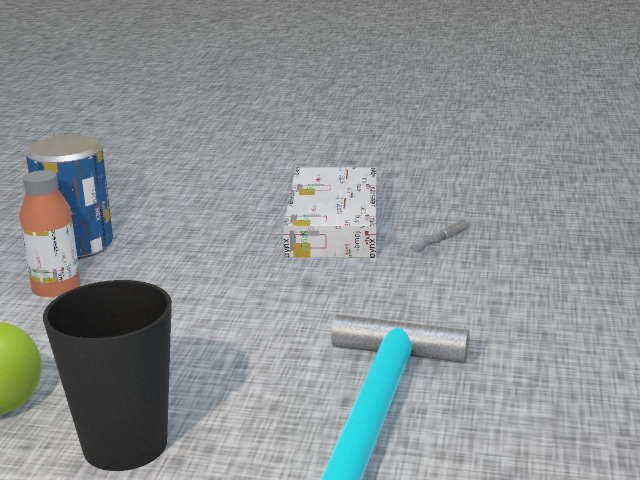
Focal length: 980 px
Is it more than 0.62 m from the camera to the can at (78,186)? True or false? true
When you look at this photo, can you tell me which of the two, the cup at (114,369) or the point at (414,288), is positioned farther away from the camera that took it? point at (414,288)
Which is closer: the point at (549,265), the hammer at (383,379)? hammer at (383,379)
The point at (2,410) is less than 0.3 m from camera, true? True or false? false
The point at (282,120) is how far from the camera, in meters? 1.395
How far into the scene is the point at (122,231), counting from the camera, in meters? 1.049
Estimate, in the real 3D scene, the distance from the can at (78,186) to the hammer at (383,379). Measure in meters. 0.396
